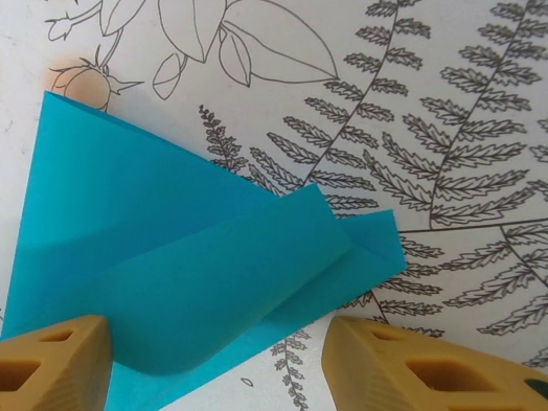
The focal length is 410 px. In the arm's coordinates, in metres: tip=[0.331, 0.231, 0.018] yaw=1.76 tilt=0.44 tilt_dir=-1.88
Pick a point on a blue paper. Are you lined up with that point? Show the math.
Blue paper: pixel (204, 269)
Where the gripper would land: (223, 335)
Error right in the image ~ -0.001 m
Error up in the image ~ 0.020 m
Image right, in the arm's axes = (cos(yaw), sin(yaw)) = (cos(1.76), sin(1.76)) = (-0.188, 0.982)
Image up, in the arm's axes = (-sin(yaw), cos(yaw)) = (-0.982, -0.188)
Move = error right * image right + error up * image up = -0.001 * (-0.188, 0.982) + 0.020 * (-0.982, -0.188) = (-0.019, -0.005) m
New position = tip + move = (0.331, 0.231) + (-0.019, -0.005) = (0.312, 0.226) m
Distance to move = sqrt((-0.019)**2 + (-0.005)**2) = 0.01965 m
Lined up (within 0.02 m)? 0.01965 < 0.02, so yes
